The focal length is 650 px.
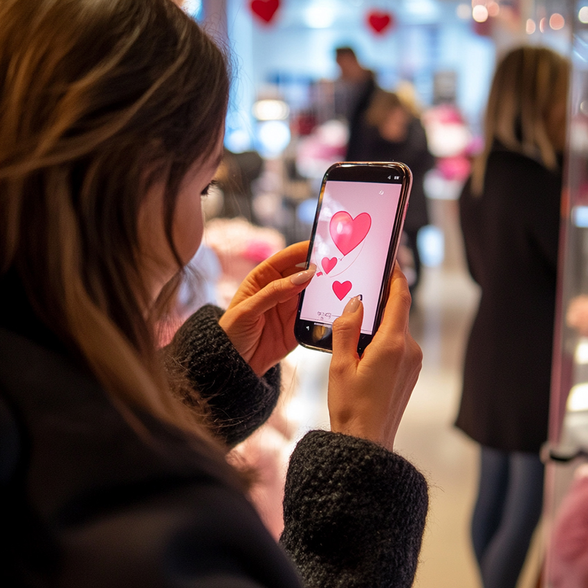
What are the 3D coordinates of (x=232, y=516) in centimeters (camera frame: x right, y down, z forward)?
(-4, 13, 39)

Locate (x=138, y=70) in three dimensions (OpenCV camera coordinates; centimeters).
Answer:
(-11, -16, 46)

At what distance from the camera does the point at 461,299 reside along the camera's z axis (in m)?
5.30

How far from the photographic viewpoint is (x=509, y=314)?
1579 mm

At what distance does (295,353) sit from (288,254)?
1.83m

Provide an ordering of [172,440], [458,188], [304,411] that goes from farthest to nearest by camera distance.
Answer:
[458,188] → [304,411] → [172,440]

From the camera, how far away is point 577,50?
114 centimetres

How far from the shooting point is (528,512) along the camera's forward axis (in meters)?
1.58

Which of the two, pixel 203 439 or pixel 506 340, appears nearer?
pixel 203 439

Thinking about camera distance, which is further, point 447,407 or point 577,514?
point 447,407

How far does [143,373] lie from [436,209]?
588 cm

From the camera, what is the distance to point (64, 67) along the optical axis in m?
0.44

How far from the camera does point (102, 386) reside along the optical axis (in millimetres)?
411

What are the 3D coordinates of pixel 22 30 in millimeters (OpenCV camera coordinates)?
(-188, -183, 448)

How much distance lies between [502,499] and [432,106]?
632cm

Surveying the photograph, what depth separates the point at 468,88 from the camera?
7.51 meters

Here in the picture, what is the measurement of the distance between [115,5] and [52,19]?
0.05 meters

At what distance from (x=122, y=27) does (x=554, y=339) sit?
4.35 feet

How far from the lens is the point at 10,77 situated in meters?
0.44

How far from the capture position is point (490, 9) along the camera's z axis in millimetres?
4555

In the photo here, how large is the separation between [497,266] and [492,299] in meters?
0.08

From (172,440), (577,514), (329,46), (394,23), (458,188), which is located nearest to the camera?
(172,440)
